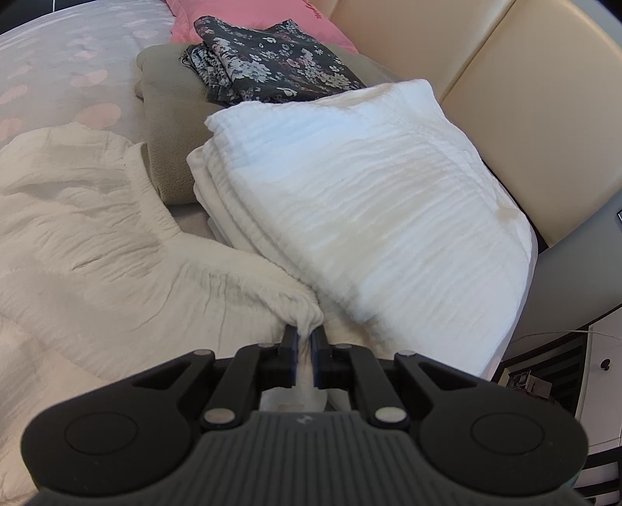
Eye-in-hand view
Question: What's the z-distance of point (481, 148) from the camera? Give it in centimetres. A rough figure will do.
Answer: 60

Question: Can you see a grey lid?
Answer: No

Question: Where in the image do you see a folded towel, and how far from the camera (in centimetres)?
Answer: (373, 202), 17 cm

